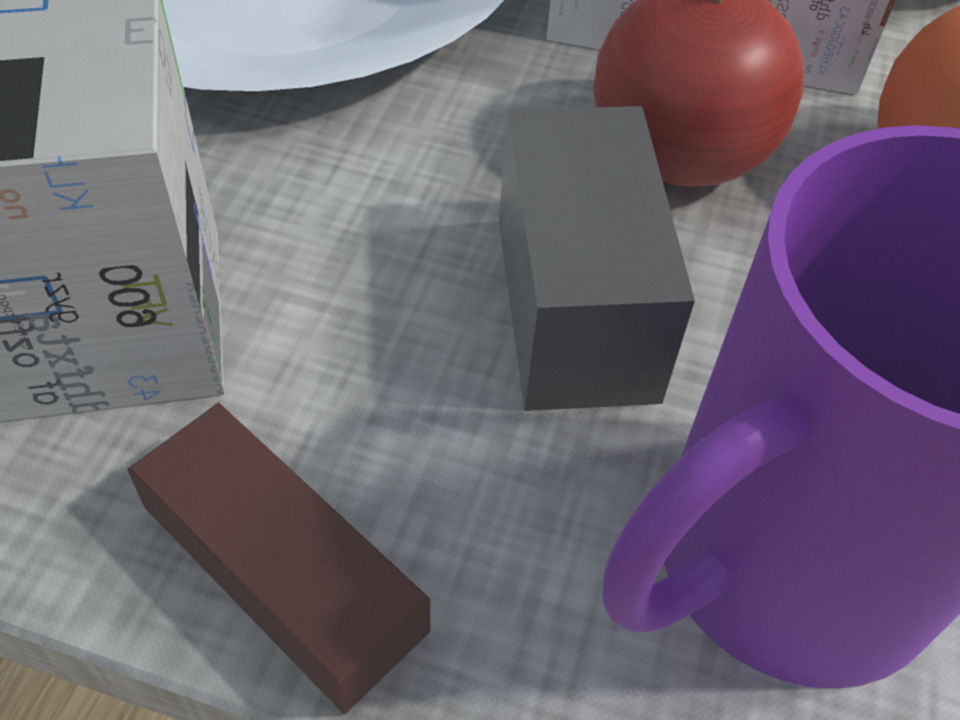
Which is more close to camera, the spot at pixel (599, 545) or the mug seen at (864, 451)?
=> mug seen at (864, 451)
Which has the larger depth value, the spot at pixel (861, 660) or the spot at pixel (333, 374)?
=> spot at pixel (333, 374)
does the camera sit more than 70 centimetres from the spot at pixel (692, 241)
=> no
